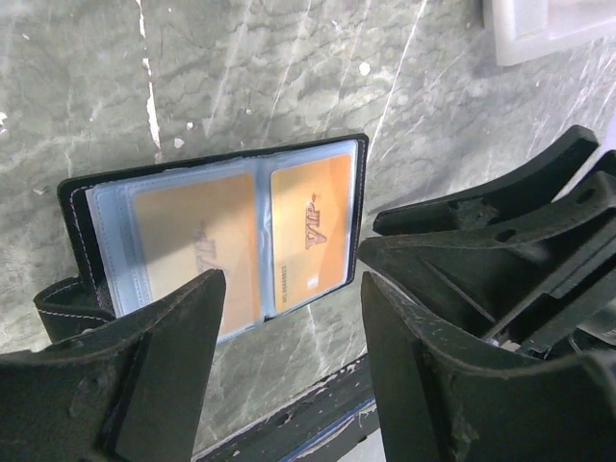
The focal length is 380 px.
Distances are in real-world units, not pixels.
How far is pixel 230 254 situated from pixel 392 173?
0.129 metres

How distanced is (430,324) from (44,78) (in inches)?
5.67

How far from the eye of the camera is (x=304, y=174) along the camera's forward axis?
0.636 ft

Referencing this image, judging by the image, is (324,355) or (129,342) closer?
(129,342)

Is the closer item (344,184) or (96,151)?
(96,151)

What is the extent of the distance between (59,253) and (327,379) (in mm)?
219

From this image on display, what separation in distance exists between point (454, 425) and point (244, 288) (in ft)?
0.469

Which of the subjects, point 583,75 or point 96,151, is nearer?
point 96,151

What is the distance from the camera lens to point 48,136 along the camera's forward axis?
0.131 m

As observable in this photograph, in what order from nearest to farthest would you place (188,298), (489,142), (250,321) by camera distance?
(188,298) < (250,321) < (489,142)

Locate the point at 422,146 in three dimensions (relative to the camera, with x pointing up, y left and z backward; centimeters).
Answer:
(6.1, -8.1, -26.5)

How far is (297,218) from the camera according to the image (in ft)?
0.662

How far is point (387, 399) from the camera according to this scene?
4.29 inches

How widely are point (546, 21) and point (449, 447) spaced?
25.2 cm

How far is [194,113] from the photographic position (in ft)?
0.522

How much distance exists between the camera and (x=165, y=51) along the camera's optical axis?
0.144 meters

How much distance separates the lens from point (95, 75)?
13.3 centimetres

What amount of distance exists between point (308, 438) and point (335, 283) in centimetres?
15.4

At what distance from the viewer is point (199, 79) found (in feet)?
0.510

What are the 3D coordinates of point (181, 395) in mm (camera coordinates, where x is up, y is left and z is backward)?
(-50, 39, -116)

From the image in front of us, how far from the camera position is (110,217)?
14.5cm

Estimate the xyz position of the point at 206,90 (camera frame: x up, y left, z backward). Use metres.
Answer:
(0.060, 0.043, -0.159)

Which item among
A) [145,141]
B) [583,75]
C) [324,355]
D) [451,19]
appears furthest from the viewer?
[583,75]
